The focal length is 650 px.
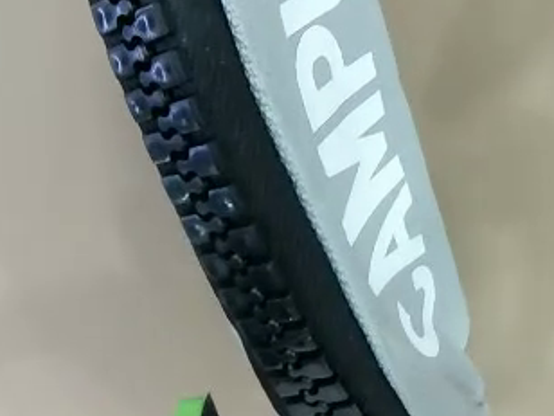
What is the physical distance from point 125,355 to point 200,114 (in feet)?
0.554

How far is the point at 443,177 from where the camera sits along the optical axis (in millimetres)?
208

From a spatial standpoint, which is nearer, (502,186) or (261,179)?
(261,179)

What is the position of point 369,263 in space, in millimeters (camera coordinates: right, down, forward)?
(24, 15, 171)

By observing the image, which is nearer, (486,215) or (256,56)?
(256,56)

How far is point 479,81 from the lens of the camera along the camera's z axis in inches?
7.61

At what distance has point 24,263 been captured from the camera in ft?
0.765

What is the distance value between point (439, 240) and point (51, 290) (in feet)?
0.471

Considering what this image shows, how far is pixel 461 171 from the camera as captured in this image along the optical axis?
0.679 ft

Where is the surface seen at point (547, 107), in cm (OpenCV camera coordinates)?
(8.6, -3.2, 19.5)

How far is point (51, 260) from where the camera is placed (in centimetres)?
23.2

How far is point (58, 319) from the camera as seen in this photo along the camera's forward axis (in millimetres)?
243

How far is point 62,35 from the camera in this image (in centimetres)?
19.5

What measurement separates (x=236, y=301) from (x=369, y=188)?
0.066 m

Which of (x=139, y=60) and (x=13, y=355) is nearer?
(x=139, y=60)

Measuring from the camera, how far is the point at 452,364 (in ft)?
0.637

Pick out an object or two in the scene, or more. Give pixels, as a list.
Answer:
- pouch (321, 112)

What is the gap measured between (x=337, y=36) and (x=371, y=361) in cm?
8.0
